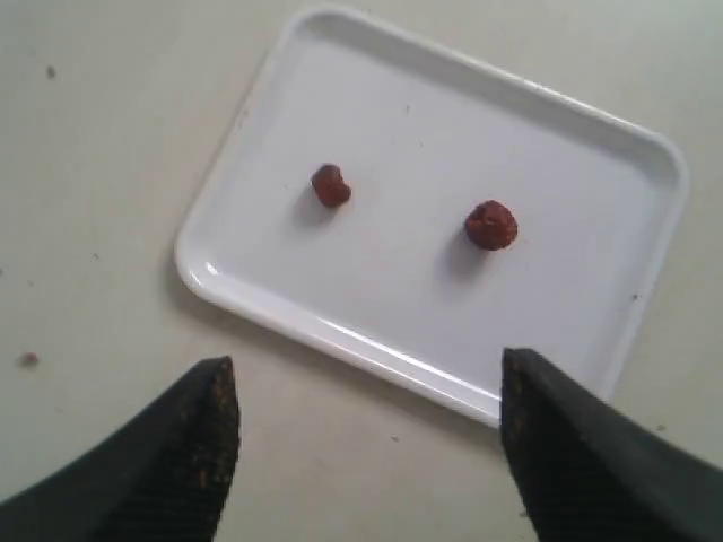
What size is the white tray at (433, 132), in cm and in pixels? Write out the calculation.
Physical span: about 26.0 cm
Edge pixels: (228, 136), (643, 308)
Span in the image = sqrt((643 - 228)^2 + (308 - 136)^2) = 449 px
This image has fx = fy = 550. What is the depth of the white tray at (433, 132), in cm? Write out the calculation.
Depth = focal length * physical span / span in the image = 550 * 26.0 / 449 = 31.8 cm
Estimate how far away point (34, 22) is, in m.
0.333
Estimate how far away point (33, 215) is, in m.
0.317
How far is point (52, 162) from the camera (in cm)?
32.2
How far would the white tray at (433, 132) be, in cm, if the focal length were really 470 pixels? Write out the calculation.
Depth = focal length * physical span / span in the image = 470 * 26.0 / 449 = 27.2 cm
